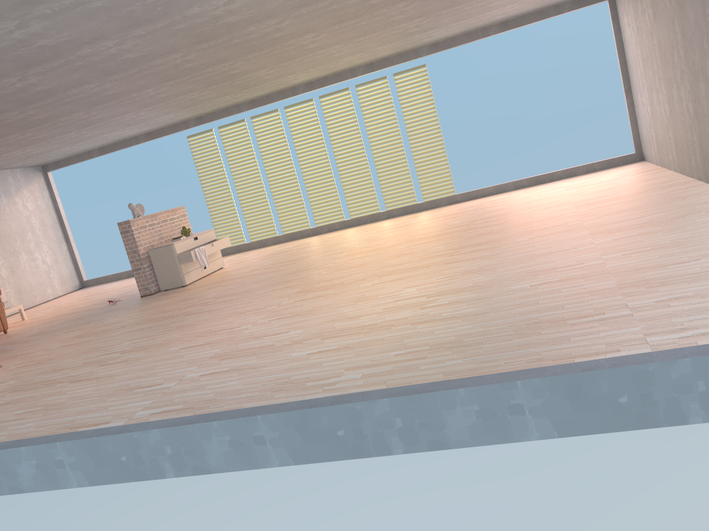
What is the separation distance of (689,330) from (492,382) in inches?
38.8

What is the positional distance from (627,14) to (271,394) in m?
7.37

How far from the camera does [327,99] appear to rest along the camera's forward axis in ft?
32.9

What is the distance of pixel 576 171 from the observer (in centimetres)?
926

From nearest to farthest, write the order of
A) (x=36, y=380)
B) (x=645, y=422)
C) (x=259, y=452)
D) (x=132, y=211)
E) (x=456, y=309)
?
(x=645, y=422) < (x=259, y=452) < (x=456, y=309) < (x=36, y=380) < (x=132, y=211)

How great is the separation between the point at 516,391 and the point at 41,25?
3998mm

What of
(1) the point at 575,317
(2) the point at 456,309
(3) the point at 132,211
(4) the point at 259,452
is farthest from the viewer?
(3) the point at 132,211

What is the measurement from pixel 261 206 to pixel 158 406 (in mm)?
7575

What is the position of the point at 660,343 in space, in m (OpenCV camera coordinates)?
(1.26, 0.32, 2.53)

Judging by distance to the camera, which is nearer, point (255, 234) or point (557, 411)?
point (557, 411)

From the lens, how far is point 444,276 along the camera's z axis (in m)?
4.80

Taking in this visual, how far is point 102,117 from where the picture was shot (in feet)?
27.4

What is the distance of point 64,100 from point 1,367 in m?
2.90

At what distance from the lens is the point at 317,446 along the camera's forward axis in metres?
2.48

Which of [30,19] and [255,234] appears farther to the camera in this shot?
[255,234]

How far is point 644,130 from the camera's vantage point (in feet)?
27.6

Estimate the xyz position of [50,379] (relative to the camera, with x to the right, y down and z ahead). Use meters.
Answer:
(-2.38, 0.90, 4.81)

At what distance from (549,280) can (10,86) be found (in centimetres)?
495

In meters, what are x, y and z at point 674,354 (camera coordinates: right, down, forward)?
(1.08, 0.30, 2.08)

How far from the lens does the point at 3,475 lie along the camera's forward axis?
298 cm

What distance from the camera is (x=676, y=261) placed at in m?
3.61

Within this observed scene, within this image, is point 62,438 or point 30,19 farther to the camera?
point 30,19

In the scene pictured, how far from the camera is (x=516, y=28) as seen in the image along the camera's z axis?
9.04 meters
